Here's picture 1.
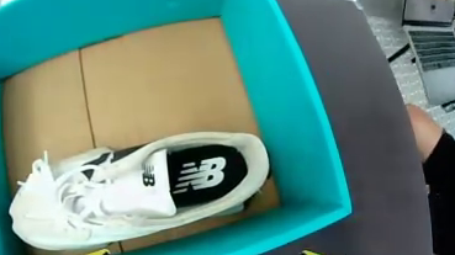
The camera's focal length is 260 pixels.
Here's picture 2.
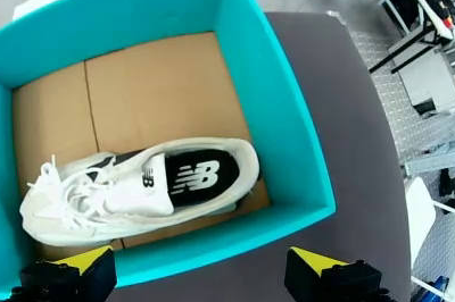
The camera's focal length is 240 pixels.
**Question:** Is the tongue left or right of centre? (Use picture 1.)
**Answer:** Left.

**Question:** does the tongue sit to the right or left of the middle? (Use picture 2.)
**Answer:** Left.

